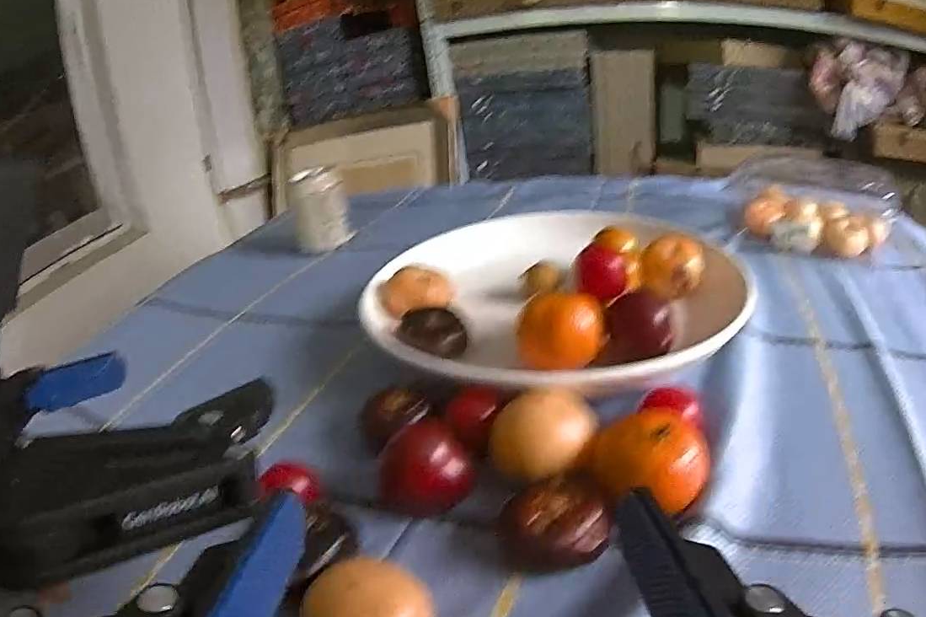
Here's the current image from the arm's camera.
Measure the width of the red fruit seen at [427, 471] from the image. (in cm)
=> 4.2
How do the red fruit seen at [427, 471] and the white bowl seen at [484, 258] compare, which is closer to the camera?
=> red fruit
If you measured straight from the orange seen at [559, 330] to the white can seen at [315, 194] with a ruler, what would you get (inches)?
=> 14.9
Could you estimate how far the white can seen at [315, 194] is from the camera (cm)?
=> 52.9
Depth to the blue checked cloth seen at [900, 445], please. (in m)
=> 0.193
